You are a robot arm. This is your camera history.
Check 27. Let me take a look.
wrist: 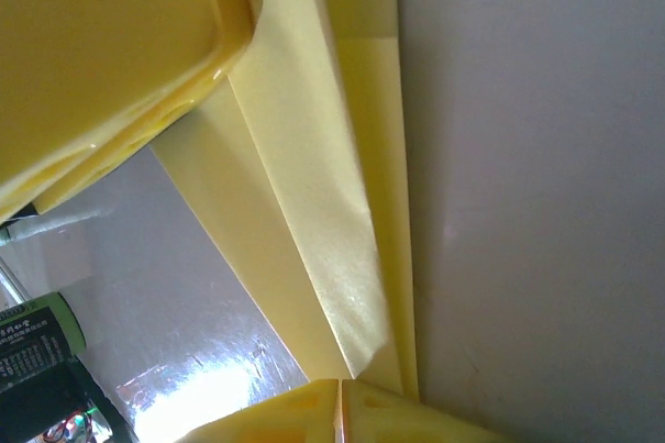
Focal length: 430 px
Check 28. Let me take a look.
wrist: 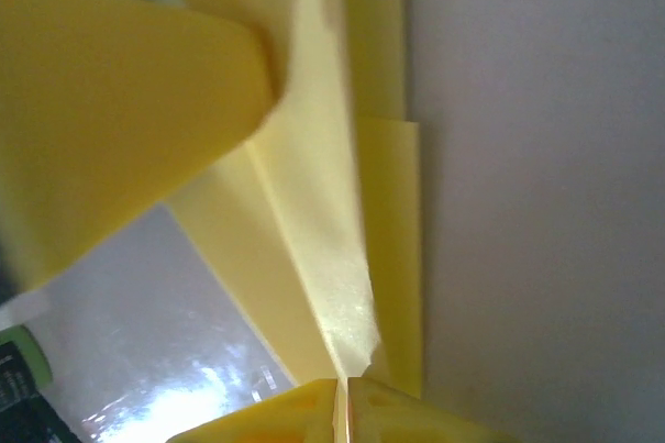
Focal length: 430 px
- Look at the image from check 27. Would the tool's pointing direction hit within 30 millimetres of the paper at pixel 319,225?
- Nope.
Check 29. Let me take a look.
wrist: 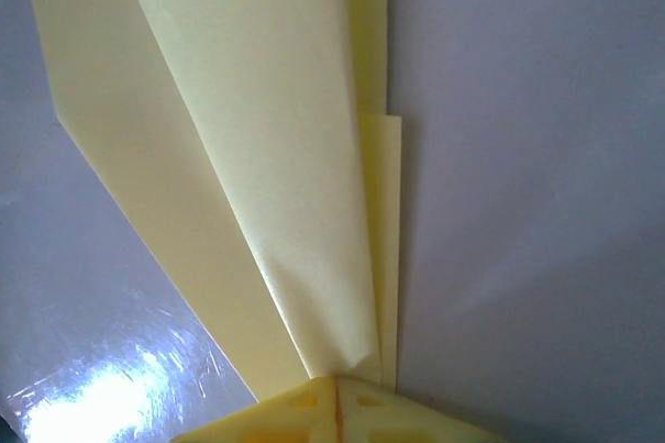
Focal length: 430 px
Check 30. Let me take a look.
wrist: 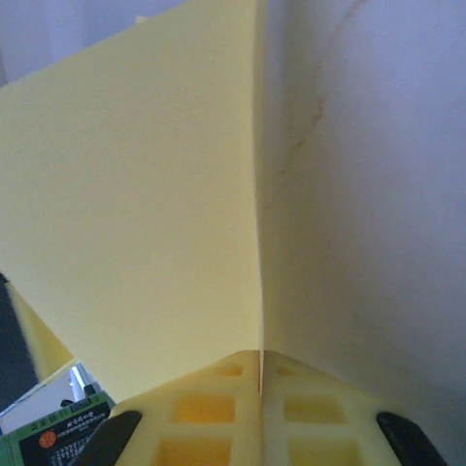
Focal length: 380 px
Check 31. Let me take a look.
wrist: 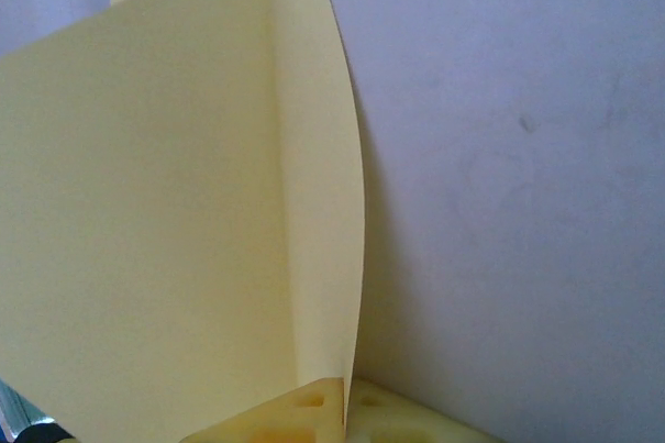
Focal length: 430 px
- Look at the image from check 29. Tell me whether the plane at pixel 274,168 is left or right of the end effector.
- Left.
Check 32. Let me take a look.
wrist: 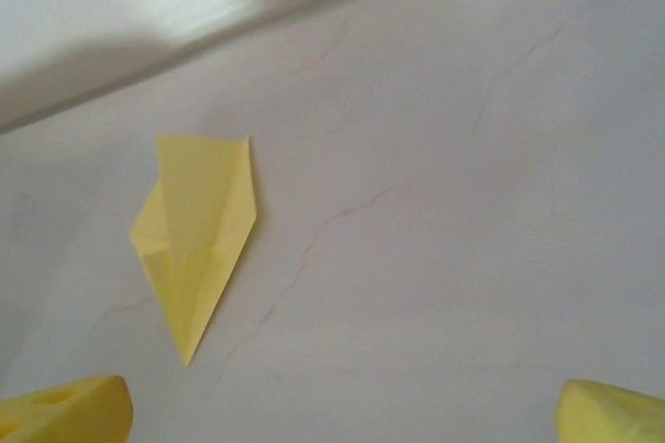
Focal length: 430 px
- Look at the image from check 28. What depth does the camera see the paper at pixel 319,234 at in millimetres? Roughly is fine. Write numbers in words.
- Eighty-eight millimetres.
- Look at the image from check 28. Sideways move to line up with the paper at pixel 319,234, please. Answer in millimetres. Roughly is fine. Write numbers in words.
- Left five millimetres.
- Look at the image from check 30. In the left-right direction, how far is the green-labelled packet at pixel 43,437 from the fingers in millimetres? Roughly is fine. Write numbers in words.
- Left one hundred eighty-two millimetres.
